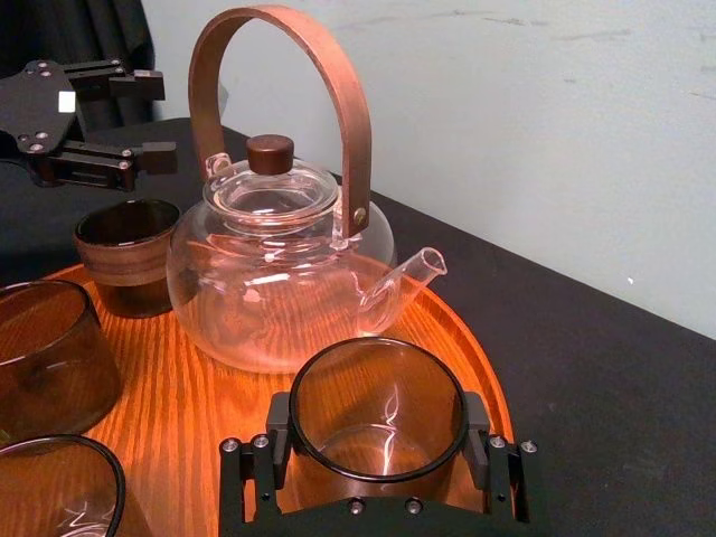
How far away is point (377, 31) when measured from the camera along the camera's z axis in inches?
16.71

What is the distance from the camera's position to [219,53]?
0.826ft

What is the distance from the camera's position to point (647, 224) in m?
0.314

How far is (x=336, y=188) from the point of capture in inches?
10.22

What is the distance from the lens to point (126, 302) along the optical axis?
297 millimetres

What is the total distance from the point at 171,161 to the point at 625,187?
31.2 centimetres

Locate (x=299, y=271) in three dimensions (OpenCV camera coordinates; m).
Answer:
(-0.033, -0.002, 0.236)

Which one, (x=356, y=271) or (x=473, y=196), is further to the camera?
(x=473, y=196)

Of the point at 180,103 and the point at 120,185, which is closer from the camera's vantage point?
the point at 120,185

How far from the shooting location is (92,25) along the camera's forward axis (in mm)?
778

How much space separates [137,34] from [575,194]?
81.4cm

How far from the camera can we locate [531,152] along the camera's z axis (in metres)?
0.357

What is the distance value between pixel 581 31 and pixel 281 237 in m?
0.252

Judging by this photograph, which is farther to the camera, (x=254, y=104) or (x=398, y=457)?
(x=254, y=104)

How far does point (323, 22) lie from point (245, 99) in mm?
214

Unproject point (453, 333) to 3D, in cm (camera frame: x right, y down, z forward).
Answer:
(6.1, 3.8, 28.9)

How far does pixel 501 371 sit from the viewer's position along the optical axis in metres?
0.274

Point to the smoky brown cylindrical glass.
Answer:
[379, 386]
